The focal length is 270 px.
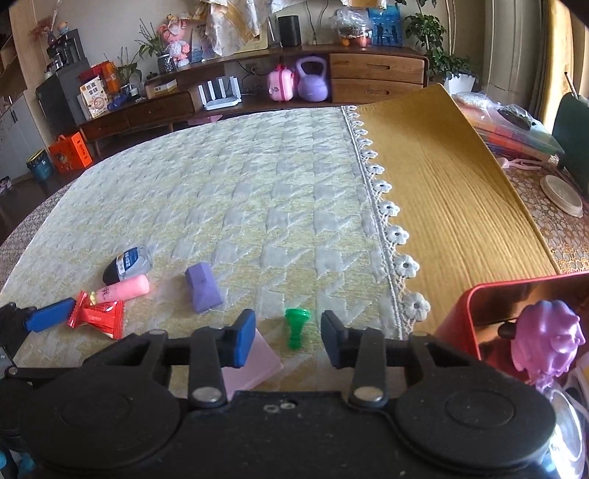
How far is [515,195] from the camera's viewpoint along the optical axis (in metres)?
0.23

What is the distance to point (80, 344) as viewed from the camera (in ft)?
0.59

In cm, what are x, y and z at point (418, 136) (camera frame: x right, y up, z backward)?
(18.6, 16.5, -34.0)

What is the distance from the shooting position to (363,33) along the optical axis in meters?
1.09

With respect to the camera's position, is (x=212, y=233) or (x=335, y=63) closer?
(x=212, y=233)

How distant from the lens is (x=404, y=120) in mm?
370

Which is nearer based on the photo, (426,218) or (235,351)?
(235,351)

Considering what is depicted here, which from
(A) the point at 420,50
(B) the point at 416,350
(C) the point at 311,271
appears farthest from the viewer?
(A) the point at 420,50

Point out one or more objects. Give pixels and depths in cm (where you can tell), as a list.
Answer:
- purple block (203, 287): 19.1 cm
- pale pink block (254, 364): 15.4 cm
- purple figurine (548, 341)
- red tin (515, 306): 12.3 cm

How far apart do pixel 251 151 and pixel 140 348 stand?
0.32 meters

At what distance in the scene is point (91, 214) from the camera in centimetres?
31.4

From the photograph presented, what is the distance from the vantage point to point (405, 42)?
1172 mm

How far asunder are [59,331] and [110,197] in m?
0.22

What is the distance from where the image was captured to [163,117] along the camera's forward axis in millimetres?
1542

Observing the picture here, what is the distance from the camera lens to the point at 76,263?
0.25 m

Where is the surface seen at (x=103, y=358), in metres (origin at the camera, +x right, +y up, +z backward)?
(-0.055, -0.032, -0.063)

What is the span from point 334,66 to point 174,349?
149.3cm

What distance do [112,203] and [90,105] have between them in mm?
2090
